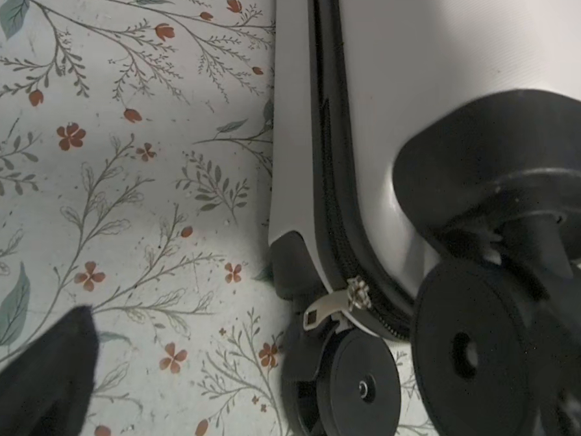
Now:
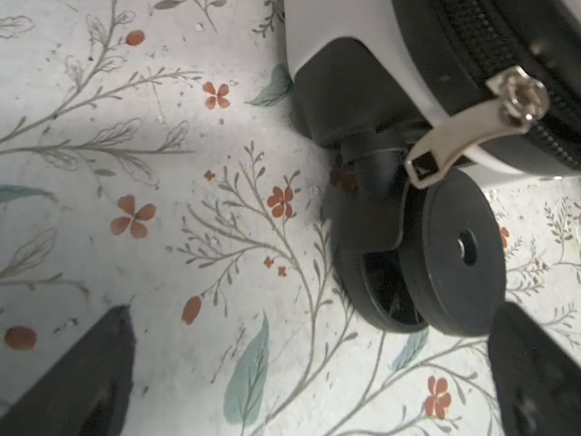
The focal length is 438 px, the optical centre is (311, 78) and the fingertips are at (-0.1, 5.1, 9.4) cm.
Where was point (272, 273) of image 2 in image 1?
[256, 408]
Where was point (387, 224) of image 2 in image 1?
[312, 361]
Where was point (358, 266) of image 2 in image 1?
[293, 392]
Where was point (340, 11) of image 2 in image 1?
[295, 214]
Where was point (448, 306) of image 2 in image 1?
[342, 429]
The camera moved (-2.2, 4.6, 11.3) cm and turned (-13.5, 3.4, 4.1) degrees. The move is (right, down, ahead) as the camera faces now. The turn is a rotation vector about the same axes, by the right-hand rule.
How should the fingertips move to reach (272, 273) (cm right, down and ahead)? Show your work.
In image 1: (256, 408)
Lens distortion: small, but non-square pixels can throw off triangulation
Depth ≈ 17.0 cm
Right of the camera ≈ -1.5 cm
Down from the camera ≈ 7.1 cm
Offset = (right, down, depth) - fingertips = (-1.5, 7.1, 17.0) - (-0.1, 5.1, 9.4) = (-1.4, 2.0, 7.6) cm
Would the fingertips close on that exact spot? no
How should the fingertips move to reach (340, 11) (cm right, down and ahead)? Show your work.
In image 1: (295, 214)
Lens distortion: small, but non-square pixels can throw off triangulation
Depth ≈ 15.8 cm
Right of the camera = (x - centre x) × depth / focal length = (340 - 311) × 15.8 / 438 = 1.0 cm
Down from the camera = (y - centre y) × depth / focal length = (11 - 78) × 15.8 / 438 = -2.4 cm
Offset = (right, down, depth) - fingertips = (1.0, -2.4, 15.8) - (-0.1, 5.1, 9.4) = (1.1, -7.5, 6.4) cm
Would the fingertips close on that exact spot? no
